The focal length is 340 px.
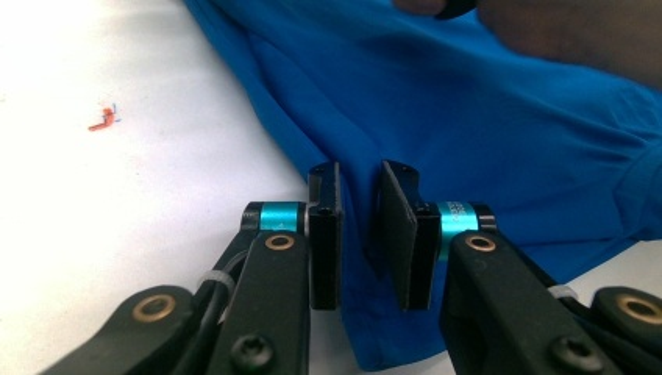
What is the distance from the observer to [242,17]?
147 millimetres

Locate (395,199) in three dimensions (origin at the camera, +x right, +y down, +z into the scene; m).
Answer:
(0.017, 0.003, 0.088)

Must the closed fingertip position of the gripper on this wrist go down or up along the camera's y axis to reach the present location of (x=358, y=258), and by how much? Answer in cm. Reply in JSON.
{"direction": "down", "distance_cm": 1.8}

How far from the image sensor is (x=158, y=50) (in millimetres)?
147

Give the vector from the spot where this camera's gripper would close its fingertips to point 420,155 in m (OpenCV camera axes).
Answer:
(0.023, -0.014, 0.013)

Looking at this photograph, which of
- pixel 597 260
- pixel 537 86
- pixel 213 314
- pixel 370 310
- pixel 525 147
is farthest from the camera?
pixel 537 86

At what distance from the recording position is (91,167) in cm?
11.2

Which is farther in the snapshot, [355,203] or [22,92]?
[22,92]

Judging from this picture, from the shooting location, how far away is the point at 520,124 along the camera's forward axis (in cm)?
14.9

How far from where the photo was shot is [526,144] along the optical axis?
143 mm

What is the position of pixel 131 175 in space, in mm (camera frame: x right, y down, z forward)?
(-66, -4, 112)

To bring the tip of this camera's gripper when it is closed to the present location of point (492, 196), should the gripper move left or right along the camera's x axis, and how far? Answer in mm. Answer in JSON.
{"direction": "right", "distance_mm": 49}

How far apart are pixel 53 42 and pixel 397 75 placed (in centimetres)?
14.6

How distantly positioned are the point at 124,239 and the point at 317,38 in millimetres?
112

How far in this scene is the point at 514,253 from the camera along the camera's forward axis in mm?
69

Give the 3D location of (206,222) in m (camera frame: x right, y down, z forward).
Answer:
(-0.039, 0.011, 0.107)

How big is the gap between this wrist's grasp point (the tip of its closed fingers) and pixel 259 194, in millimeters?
34

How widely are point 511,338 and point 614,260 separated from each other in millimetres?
99

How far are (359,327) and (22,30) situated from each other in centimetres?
17.9

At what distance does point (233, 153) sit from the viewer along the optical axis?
0.405 feet

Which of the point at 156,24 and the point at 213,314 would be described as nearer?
the point at 213,314

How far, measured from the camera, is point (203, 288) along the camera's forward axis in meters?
0.063

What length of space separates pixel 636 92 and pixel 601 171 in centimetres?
7.3

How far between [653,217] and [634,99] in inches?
3.23

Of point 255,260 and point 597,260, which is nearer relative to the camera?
point 255,260

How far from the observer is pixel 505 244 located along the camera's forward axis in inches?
2.81

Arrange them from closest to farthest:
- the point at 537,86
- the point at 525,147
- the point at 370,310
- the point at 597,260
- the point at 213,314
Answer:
the point at 213,314 < the point at 370,310 < the point at 597,260 < the point at 525,147 < the point at 537,86
